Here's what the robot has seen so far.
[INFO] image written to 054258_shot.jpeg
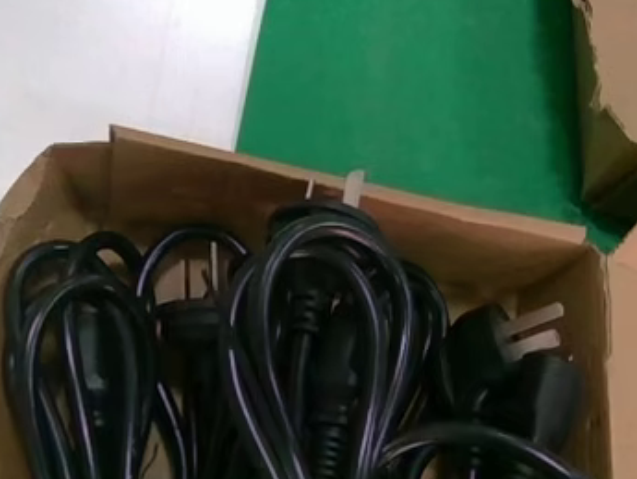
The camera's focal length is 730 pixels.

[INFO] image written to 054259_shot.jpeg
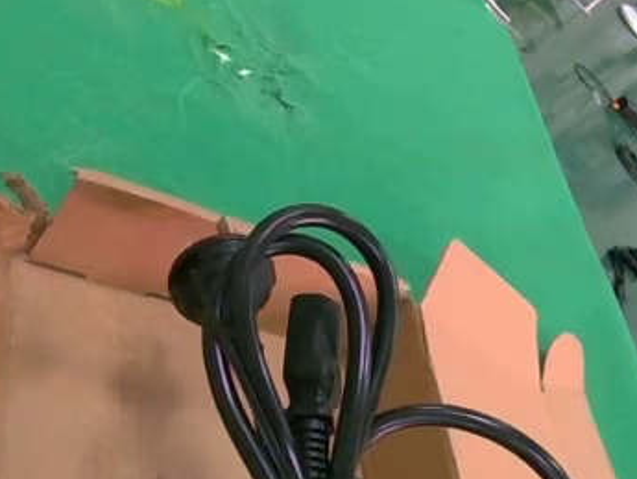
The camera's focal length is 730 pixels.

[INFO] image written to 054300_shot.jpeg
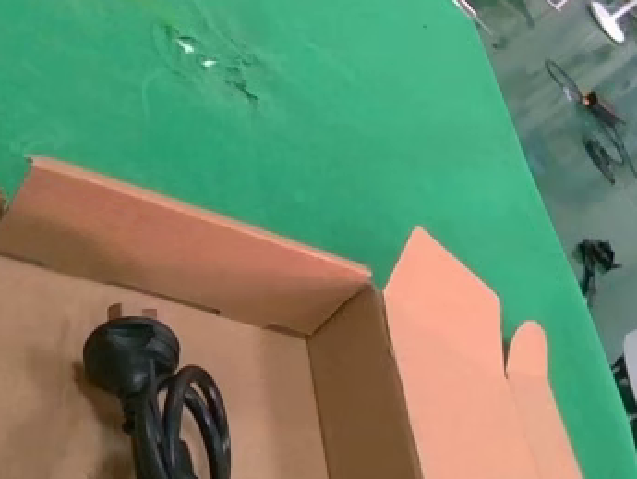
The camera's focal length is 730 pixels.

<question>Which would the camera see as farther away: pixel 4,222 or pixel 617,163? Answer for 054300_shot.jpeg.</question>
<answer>pixel 617,163</answer>
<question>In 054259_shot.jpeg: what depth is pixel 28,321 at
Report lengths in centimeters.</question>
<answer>~27.3 cm</answer>
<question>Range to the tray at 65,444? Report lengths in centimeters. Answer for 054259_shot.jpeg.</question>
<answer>~25.8 cm</answer>
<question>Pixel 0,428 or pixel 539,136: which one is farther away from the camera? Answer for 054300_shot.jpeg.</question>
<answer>pixel 539,136</answer>
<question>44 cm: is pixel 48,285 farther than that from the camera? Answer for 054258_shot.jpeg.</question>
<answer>no</answer>
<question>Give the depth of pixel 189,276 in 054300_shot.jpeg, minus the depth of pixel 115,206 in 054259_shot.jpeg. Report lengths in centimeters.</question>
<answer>5.4 cm</answer>
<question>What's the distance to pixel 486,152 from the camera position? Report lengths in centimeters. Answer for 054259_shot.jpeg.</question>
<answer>~62.8 cm</answer>
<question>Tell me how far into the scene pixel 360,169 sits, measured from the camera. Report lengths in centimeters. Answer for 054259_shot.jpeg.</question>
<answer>~48.9 cm</answer>
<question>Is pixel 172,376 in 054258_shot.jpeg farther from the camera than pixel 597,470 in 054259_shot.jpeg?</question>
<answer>no</answer>
